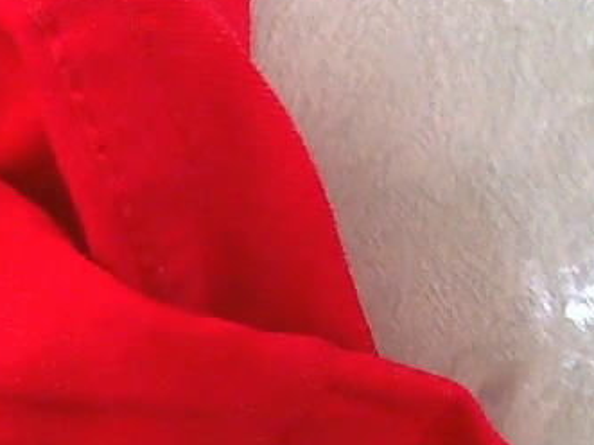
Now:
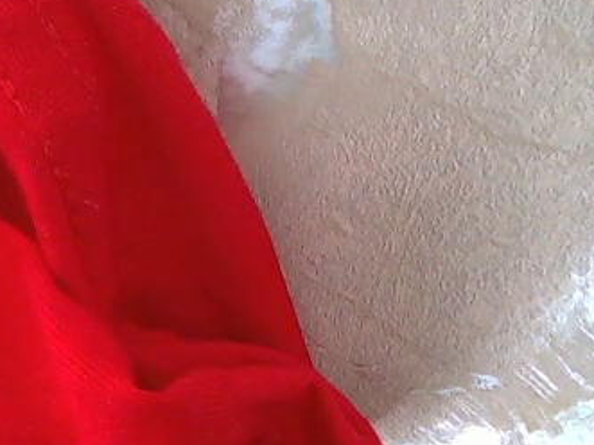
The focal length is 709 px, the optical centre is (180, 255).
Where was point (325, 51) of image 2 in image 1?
out of view
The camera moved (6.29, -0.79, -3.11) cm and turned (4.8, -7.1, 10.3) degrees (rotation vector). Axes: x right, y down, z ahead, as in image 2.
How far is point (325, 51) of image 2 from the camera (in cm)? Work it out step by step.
Match in image 1: out of view, so can't triangulate
Depth: about 9.3 cm
